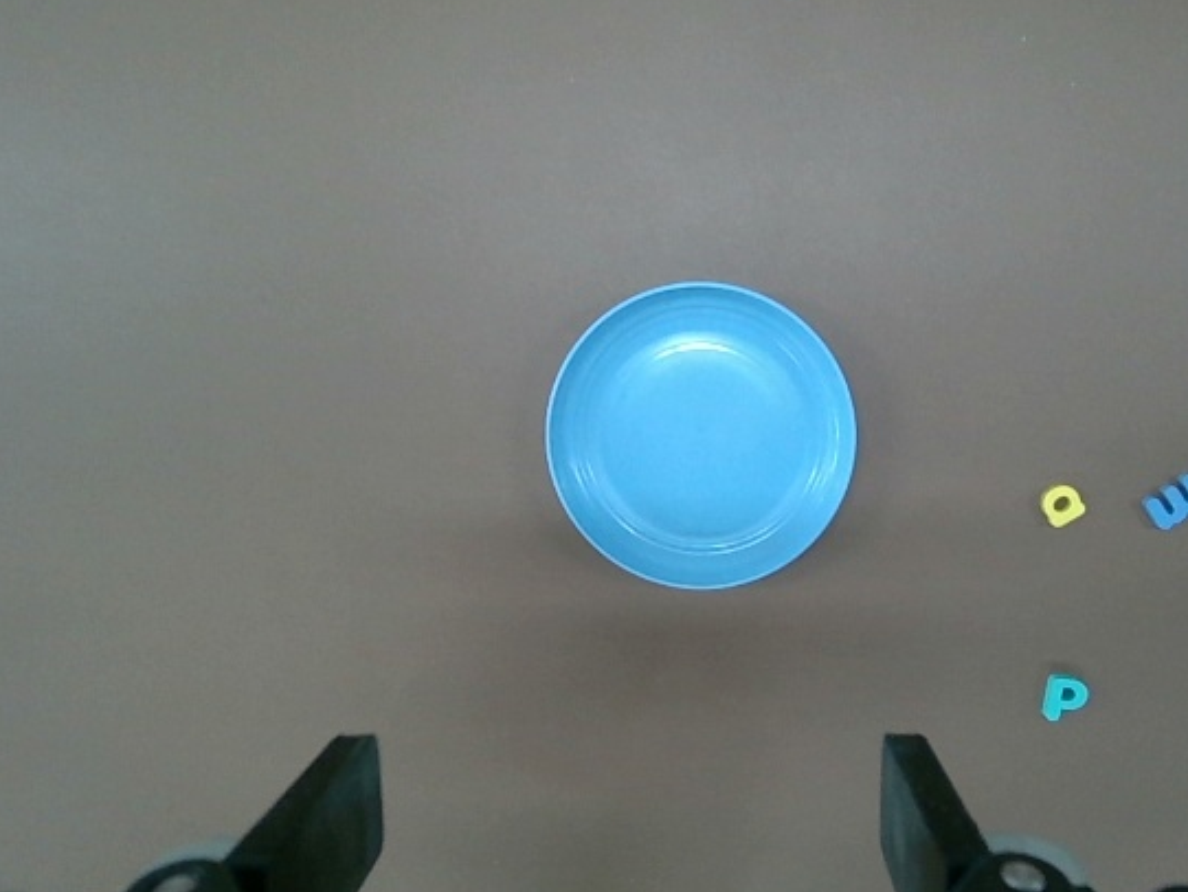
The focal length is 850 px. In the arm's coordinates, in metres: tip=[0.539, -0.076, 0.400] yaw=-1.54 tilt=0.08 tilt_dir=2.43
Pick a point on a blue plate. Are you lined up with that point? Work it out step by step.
Blue plate: at (703, 420)
Where the gripper would land: (704, 436)
Offset right in the image ≈ 0.000 m
Offset up in the image ≈ 0.011 m
Image right, in the arm's axes = (cos(yaw), sin(yaw)) = (cos(-1.54), sin(-1.54)) = (0.031, -1.000)
Image up, in the arm's axes = (-sin(yaw), cos(yaw)) = (1.000, 0.031)
Move = offset right × image right + offset up × image up = 0.000 × (0.031, -1.000) + 0.011 × (1.000, 0.031) = (0.011, 0.000) m
Goal = tip + move = (0.539, -0.076) + (0.011, 0.000) = (0.550, -0.076) m
Length of the move = √(0.011² + 0.000²) = 0.011 m
Lined up (within 0.02 m)? 0.011 < 0.02, so yes
